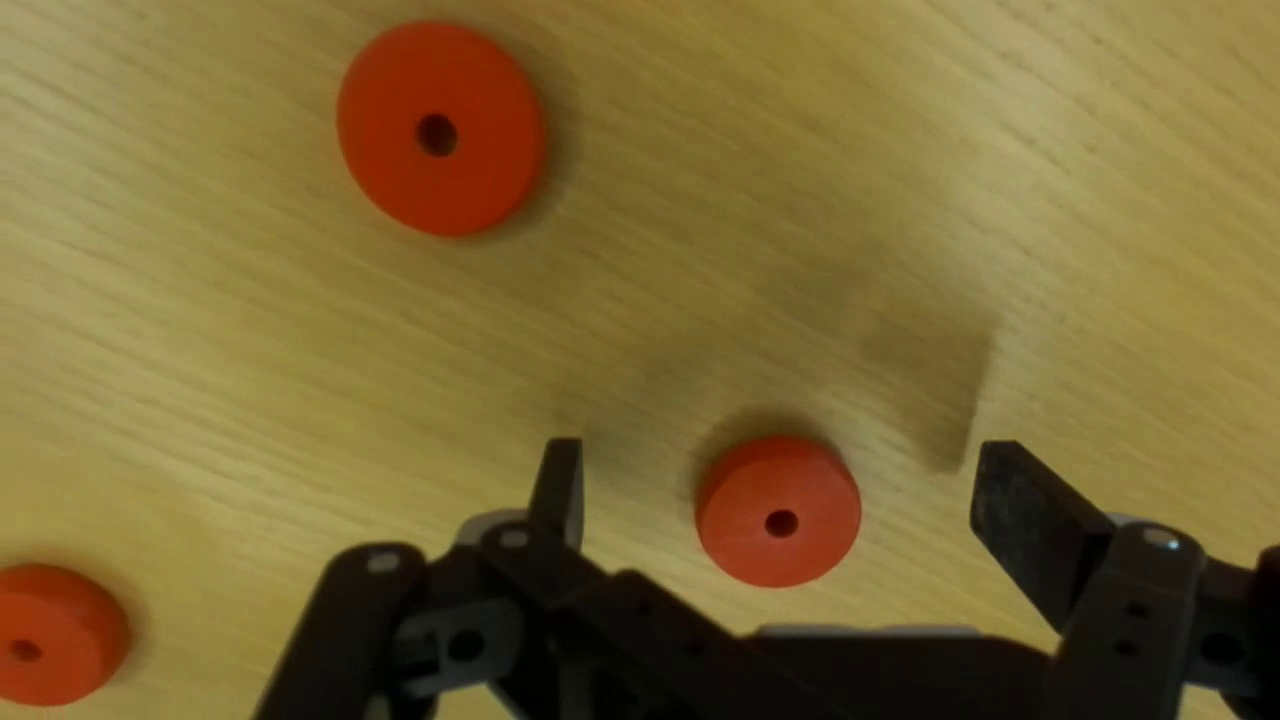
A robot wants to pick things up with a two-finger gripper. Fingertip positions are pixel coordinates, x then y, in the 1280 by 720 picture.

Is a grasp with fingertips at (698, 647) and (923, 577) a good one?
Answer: No

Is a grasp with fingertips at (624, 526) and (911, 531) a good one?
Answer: Yes

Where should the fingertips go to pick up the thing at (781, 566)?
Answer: [[653, 536], [898, 466]]

